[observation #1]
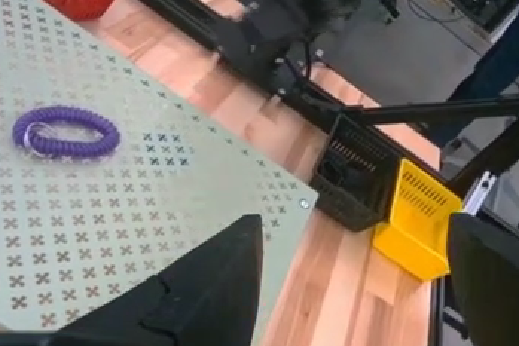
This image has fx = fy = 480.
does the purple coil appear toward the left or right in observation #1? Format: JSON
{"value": "left"}
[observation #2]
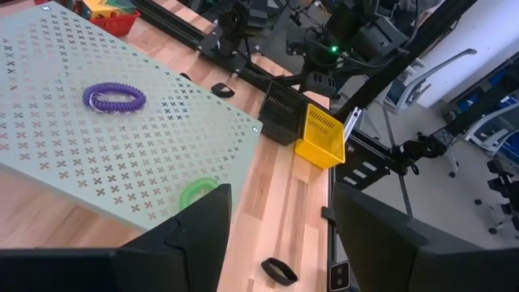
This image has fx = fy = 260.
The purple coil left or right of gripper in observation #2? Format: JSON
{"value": "left"}
